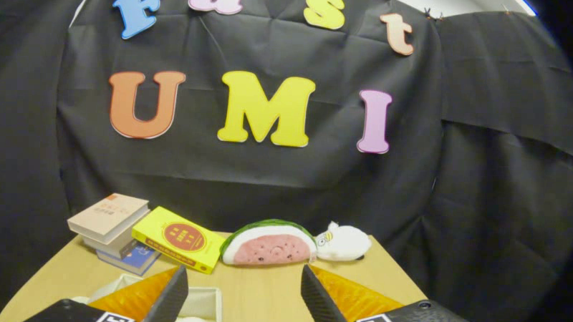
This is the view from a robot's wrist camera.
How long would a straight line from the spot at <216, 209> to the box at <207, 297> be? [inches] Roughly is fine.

It comes to 20 in.

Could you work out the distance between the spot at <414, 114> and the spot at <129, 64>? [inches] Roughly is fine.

That's roughly 46 in.

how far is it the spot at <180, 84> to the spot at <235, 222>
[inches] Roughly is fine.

Close to 25 in.

